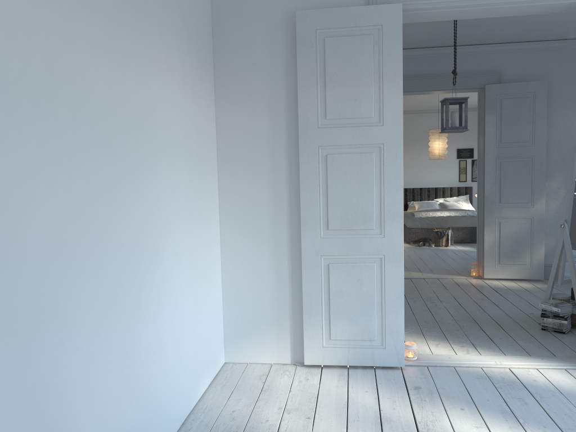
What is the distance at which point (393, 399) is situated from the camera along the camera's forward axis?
113 inches

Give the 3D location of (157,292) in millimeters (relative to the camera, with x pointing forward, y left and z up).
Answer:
(2327, 610, -313)

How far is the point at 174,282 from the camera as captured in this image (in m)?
2.55

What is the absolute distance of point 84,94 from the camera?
1.71 metres

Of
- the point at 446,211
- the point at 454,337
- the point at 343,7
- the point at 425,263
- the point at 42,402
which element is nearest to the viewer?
the point at 42,402

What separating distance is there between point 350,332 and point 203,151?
152 cm

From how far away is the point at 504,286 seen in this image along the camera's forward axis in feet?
18.8

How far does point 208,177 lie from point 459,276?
4.21 m

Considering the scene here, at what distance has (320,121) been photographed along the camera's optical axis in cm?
323

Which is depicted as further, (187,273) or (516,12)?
(516,12)

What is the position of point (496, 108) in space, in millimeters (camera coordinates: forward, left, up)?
(5916, -2479, 1386)

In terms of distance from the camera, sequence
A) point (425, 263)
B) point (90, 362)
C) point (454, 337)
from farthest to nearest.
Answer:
point (425, 263)
point (454, 337)
point (90, 362)

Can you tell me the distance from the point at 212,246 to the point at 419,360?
1.61m

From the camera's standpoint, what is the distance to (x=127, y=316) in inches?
79.4

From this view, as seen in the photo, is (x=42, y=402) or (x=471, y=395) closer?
(x=42, y=402)

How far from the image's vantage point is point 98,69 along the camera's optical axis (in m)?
1.81

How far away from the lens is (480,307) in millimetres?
4813

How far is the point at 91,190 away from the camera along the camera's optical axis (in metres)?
1.76

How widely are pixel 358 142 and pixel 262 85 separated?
75 centimetres

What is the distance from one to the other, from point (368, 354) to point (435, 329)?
1098mm

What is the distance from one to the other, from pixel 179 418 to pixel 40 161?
1.66 metres

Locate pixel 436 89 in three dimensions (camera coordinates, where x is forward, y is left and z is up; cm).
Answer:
(606, -181, 164)

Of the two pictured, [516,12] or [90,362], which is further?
[516,12]
